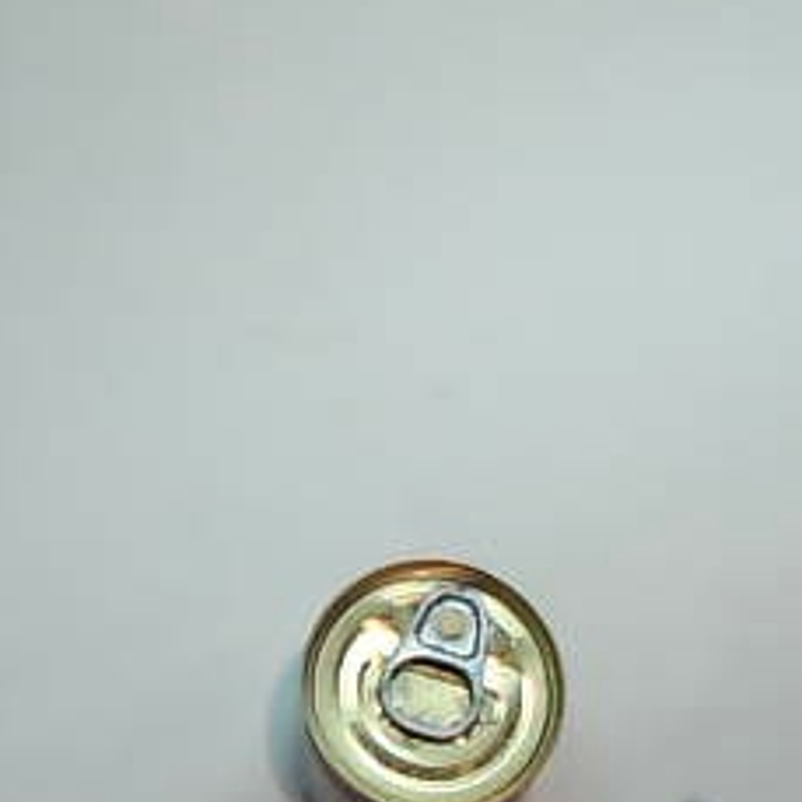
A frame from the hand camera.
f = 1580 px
Operator: Quick check: width of the pull-tab near column 436, row 670 (millimetres)? A rough figure will do. Return JSON.
Robot: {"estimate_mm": 19}
Operator: How long is it, the pull-tab near column 436, row 670 (millimetres)? A rough figure will do. Return JSON.
Robot: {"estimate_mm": 31}
Operator: The pull-tab near column 436, row 670 is how far from the camera (millimetres)? A rough figure will do. Return JSON.
Robot: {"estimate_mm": 322}
